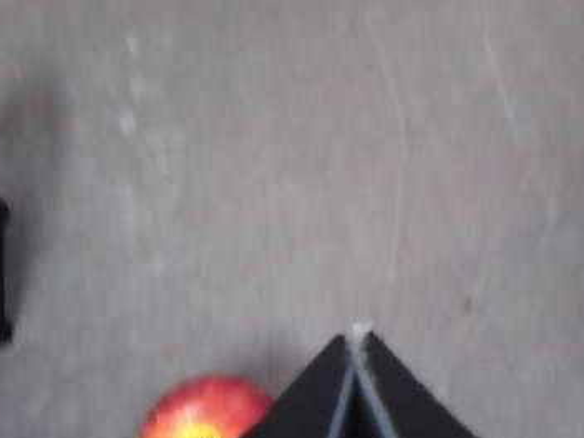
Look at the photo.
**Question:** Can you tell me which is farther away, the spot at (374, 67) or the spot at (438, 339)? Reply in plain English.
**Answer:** I think the spot at (374, 67).

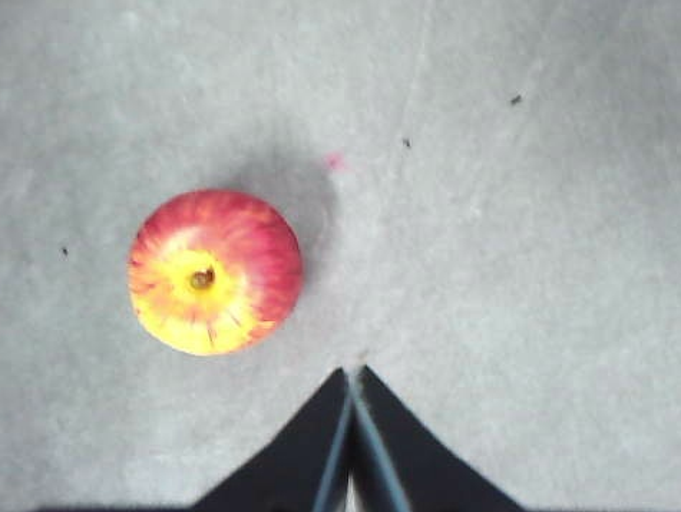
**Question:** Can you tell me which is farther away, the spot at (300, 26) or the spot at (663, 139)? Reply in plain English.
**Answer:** I think the spot at (300, 26).

